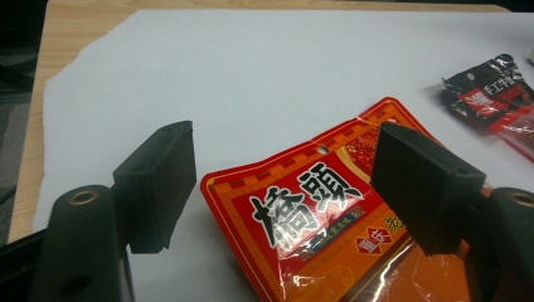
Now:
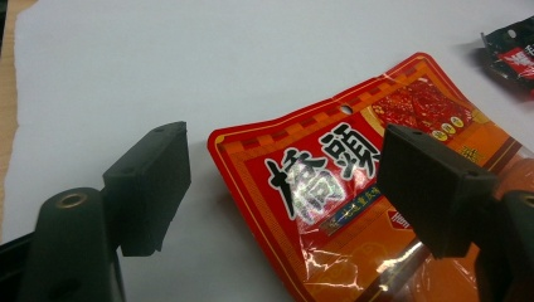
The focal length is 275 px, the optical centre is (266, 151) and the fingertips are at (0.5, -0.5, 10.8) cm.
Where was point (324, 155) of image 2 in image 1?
[302, 191]
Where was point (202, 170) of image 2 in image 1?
[196, 208]
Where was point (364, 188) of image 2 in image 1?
[336, 218]
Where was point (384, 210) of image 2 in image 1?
[353, 238]
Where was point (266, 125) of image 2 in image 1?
[251, 167]
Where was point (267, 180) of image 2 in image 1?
[251, 214]
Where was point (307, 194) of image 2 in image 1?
[286, 225]
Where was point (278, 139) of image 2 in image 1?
[262, 178]
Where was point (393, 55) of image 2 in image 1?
[365, 100]
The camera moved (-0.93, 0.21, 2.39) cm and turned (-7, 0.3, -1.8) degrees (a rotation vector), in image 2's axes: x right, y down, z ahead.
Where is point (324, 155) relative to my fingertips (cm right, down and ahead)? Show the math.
Same point in image 1: (302, 191)
Lens distortion: small
Corrected for the turn = (302, 191) rotated by (7, -0.3, 1.8) degrees = (299, 158)
Shift in x = 299 - 324 = -25 px
Pixels from centre = 299 - 266 = 33 px
Depth = (focal length · move right - pixels from centre · move ahead) / shift = (275 · (-0.93) - 33 · 2.39) / (-25) = (-255.75 - 78.87) / (-25) = -334.62 / (-25) = 13.4 cm
Right of the camera = (x - centre x) · depth / focal length = (324 - 266) · 13.4 / 275 = 2.8 cm
Down from the camera = (y - centre y) · depth / focal length = (155 - 151) · 13.4 / 275 = 0.2 cm
Offset = (right, down, depth) - fingertips = (2.8, 0.2, 13.4) - (0.5, -0.5, 10.8) = (2.3, 0.7, 2.6) cm
Is that point where the fingertips would close? no
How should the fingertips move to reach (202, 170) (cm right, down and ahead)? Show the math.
Same point in image 1: (196, 208)
Lens distortion: small
Corrected for the turn = (196, 208) rotated by (7, -0.3, 1.8) degrees = (194, 172)
Shift in x = 194 - 202 = -8 px, too small to triangulate
Depth ≈ 12.4 cm
Right of the camera = (x - centre x) · depth / focal length = (202 - 266) · 12.4 / 275 = -2.9 cm
Down from the camera = (y - centre y) · depth / focal length = (170 - 151) · 12.4 / 275 = 0.9 cm
Offset = (right, down, depth) - fingertips = (-2.9, 0.9, 12.4) - (0.5, -0.5, 10.8) = (-3.4, 1.4, 1.6) cm
Is that point where the fingertips would close? maybe
